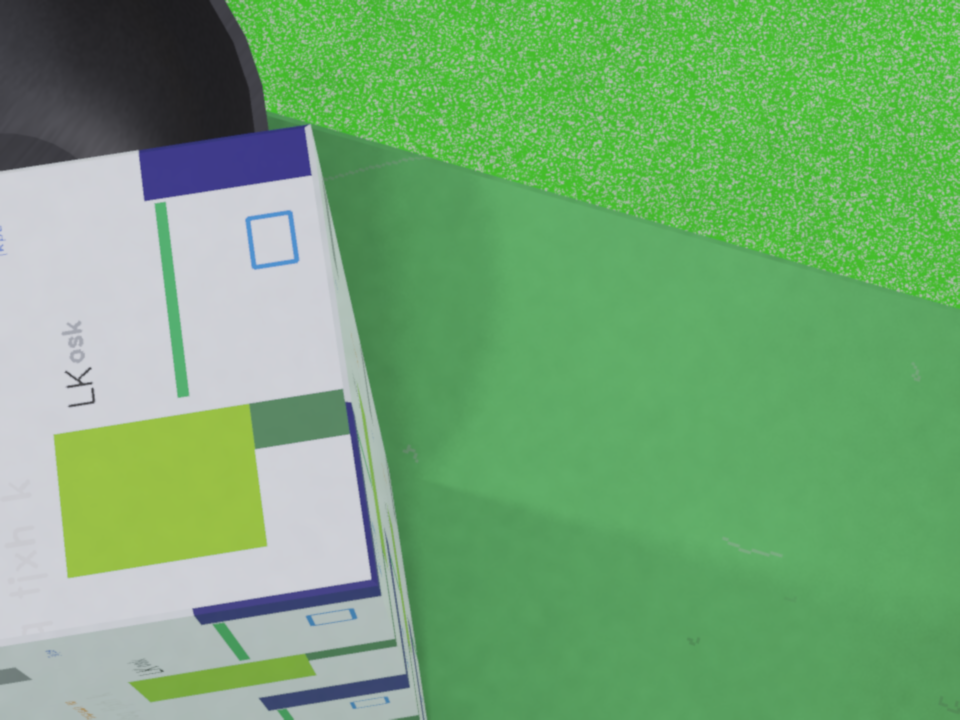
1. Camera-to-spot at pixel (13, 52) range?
approximately 18.9 inches
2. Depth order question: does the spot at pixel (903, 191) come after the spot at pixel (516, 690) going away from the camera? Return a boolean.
true
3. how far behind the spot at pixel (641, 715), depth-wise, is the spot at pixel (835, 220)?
approximately 35.3 inches
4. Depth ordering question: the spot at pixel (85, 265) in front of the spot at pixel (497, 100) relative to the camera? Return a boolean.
true
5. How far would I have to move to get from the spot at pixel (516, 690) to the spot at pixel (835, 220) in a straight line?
approximately 36.9 inches
